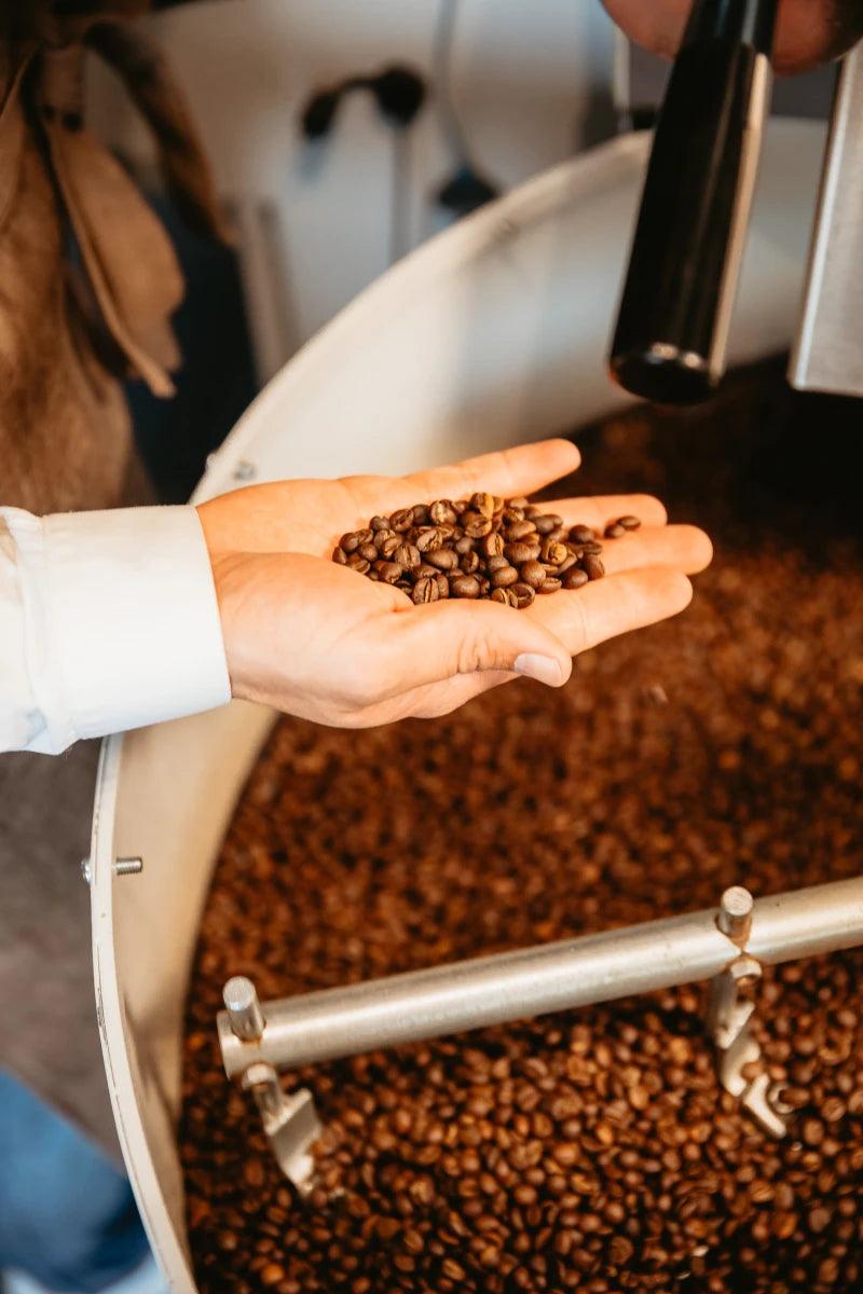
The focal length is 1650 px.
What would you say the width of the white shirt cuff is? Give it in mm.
71 millimeters.
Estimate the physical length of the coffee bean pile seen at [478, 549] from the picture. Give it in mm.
116 millimeters.
